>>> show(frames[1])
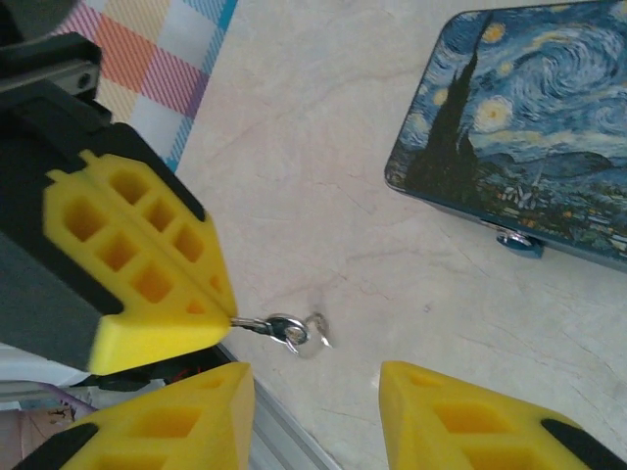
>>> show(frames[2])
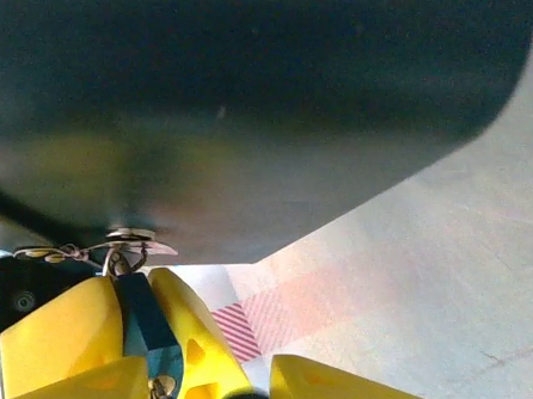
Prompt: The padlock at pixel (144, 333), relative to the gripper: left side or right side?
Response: left

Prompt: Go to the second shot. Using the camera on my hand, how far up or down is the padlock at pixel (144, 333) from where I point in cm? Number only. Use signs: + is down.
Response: -0.6

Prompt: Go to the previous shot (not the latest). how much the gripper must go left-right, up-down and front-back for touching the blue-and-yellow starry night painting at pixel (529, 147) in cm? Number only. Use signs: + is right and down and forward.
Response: 12.2, -2.3, 14.7

